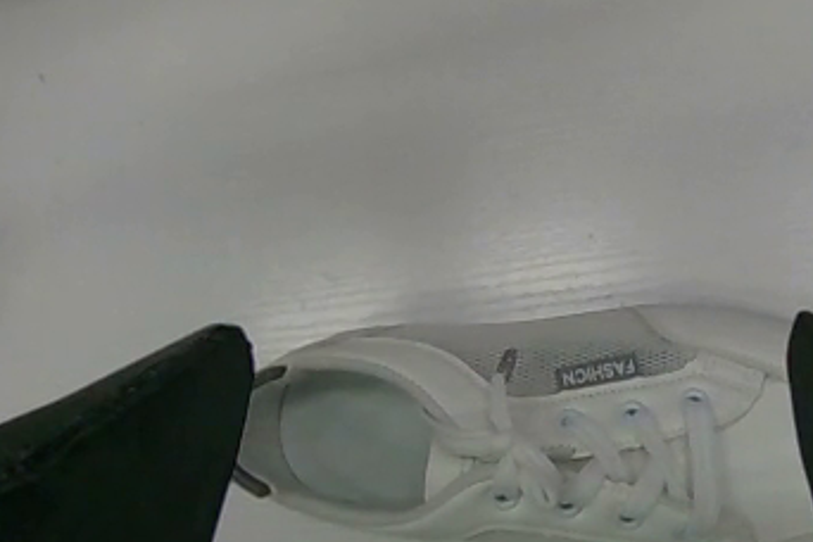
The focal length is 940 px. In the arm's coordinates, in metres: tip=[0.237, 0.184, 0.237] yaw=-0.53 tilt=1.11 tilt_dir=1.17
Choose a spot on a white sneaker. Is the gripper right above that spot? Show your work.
White sneaker: pixel (631, 431)
Spot straight below the gripper: (663, 389)
Gap right in the picture ≈ -0.010 m
Gap up in the picture ≈ -0.013 m
Picture right, in the arm's axes = (cos(yaw), sin(yaw)) = (cos(-0.53), sin(-0.53)) = (0.863, -0.506)
Picture up, in the arm's axes = (-sin(yaw), cos(yaw)) = (0.506, 0.863)
Move = gap right × picture right + gap up × picture up = -0.010 × (0.863, -0.506) + (-0.013) × (0.506, 0.863) = (-0.015, -0.006) m
Target = tip + move = (0.237, 0.184) + (-0.015, -0.006) = (0.222, 0.178) m
Distance to move = √((-0.015)² + (-0.006)²) = 0.016 m
Lined up (within 0.02 m)? 0.016 < 0.02, so yes
